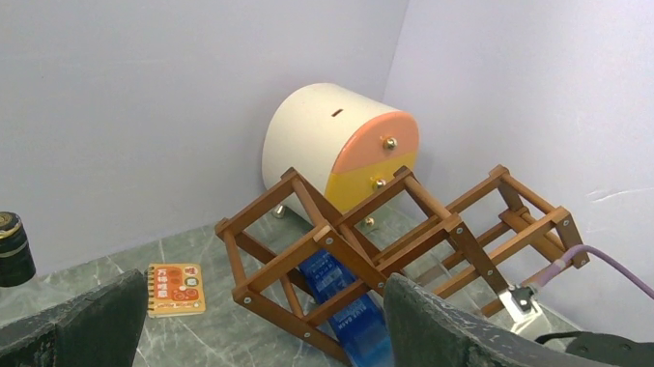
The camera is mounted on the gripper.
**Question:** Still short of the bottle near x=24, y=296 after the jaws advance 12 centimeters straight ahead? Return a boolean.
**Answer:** false

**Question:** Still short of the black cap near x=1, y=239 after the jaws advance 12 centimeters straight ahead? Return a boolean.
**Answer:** false

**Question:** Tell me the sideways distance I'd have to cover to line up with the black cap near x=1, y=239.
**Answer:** Close to 18.0 centimeters to the left.

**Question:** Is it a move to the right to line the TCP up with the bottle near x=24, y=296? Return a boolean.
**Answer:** false

